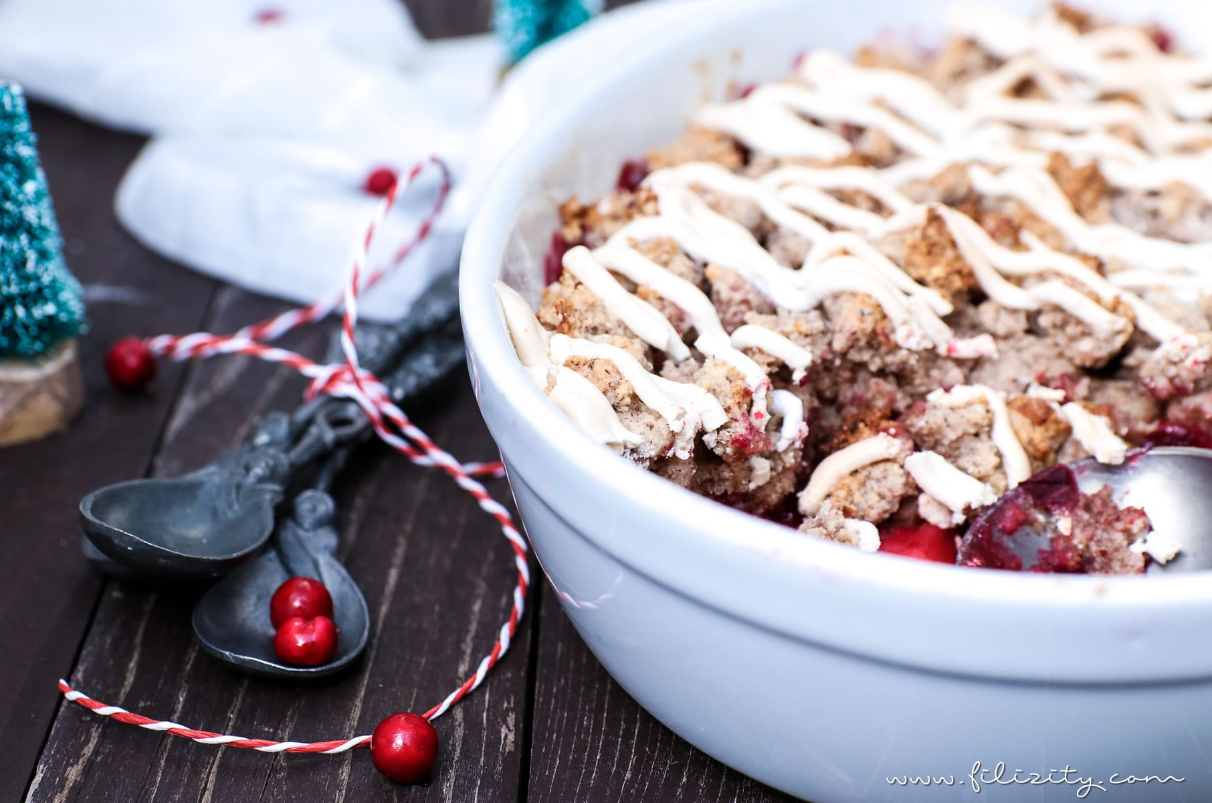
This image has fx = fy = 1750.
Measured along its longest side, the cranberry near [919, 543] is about 1.5 cm.
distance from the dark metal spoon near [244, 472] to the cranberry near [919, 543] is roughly 15.0 cm
